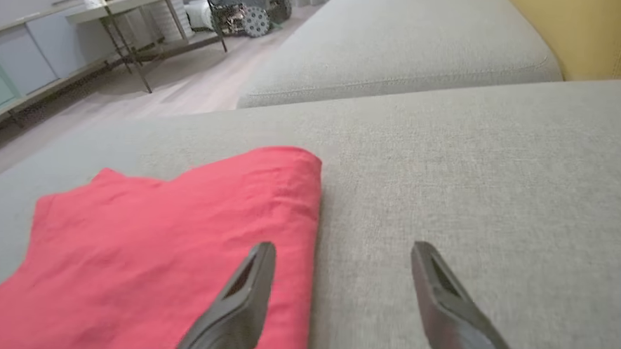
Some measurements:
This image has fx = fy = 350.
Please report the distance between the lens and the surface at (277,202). Somewhere near 200 mm.
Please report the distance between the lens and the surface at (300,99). Somewhere near 617 mm.
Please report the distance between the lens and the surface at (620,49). Somewhere near 430 mm.
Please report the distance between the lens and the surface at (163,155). Somewhere near 381 mm.
